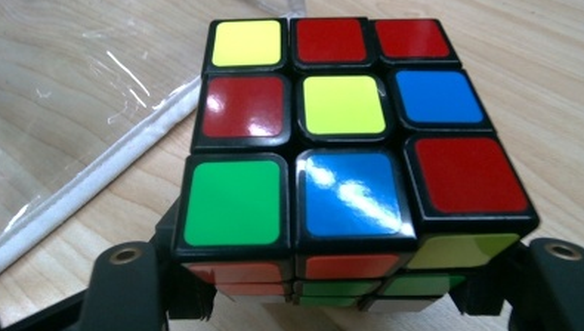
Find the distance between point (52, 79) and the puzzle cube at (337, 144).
The distance is about 7.0 in.
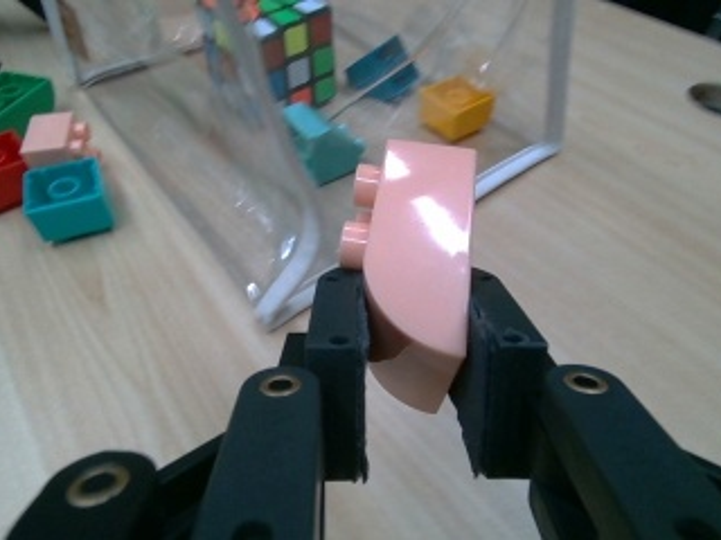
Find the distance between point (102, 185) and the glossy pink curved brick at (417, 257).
The distance is about 7.8 in.
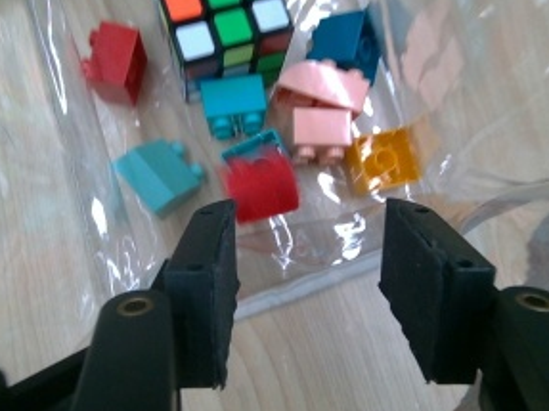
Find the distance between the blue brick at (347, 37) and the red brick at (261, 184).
The distance is about 3.9 in.
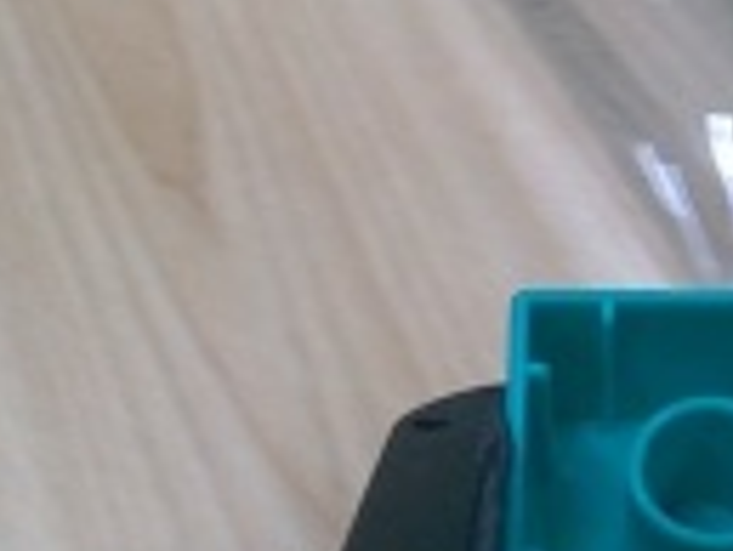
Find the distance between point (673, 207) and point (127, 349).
The distance is about 2.7 in.
